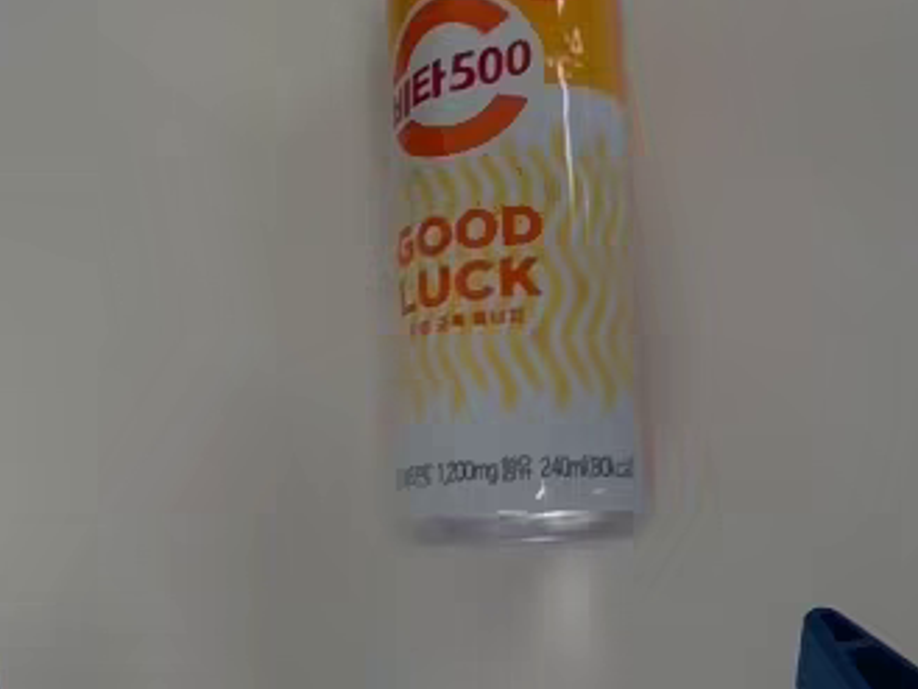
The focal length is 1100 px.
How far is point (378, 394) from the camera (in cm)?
26.0
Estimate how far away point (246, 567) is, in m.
0.259
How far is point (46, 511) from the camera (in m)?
0.276
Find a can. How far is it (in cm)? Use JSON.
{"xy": [509, 101], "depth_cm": 21.7}
